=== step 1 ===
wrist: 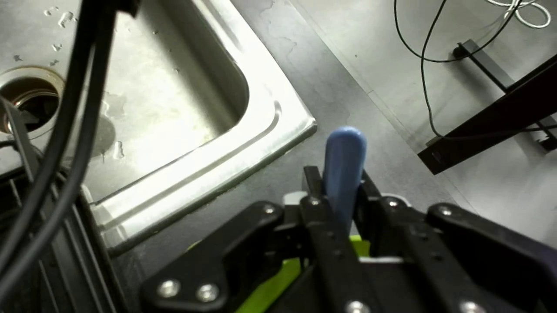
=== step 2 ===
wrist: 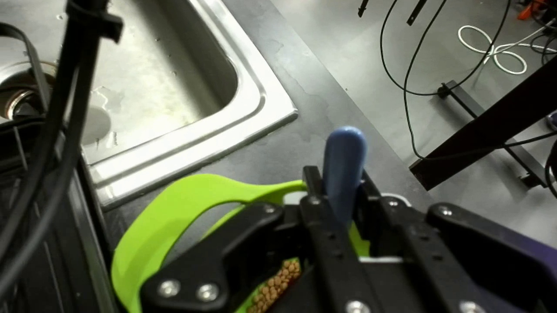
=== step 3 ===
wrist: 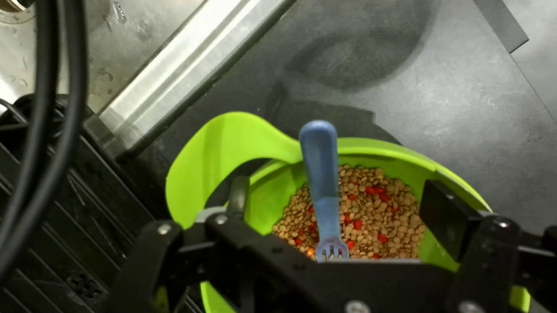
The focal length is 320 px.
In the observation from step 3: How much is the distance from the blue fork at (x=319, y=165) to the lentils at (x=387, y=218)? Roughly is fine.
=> It comes to 5 inches.
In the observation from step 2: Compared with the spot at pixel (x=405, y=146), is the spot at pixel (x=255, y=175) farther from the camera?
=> no
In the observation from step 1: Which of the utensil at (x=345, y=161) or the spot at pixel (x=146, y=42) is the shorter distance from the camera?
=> The utensil at (x=345, y=161) is nearer.
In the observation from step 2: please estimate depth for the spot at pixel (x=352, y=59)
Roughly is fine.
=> Roughly 63 inches.
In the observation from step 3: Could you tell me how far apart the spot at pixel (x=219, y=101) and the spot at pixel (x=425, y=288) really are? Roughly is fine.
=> Close to 8 inches.
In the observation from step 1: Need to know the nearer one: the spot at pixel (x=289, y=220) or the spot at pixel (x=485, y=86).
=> Going with the spot at pixel (x=289, y=220).
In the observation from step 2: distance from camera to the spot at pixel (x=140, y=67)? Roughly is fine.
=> Its depth is about 19 inches.
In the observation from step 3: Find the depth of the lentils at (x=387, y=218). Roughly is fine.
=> 10 inches from the camera.
